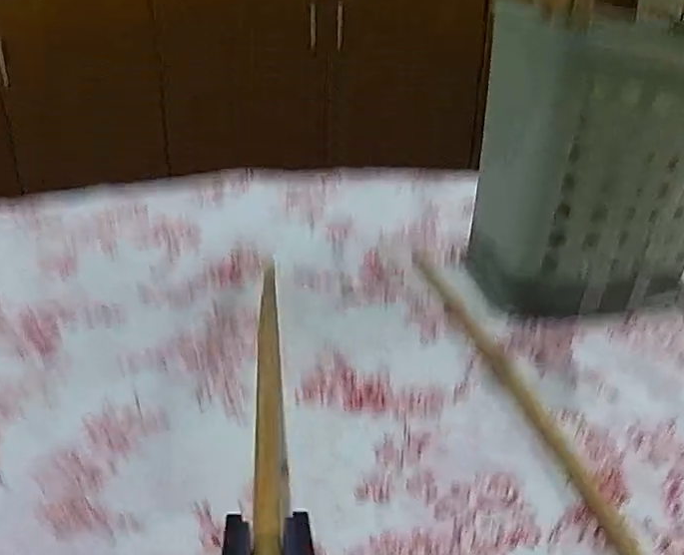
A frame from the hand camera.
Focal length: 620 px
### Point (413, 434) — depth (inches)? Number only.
9.1

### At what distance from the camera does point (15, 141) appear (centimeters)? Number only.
130.5

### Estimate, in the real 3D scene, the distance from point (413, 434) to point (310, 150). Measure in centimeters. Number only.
131.2

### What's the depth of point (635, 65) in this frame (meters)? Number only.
0.223

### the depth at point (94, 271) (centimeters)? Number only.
31.4

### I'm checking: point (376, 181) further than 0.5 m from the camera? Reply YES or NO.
NO

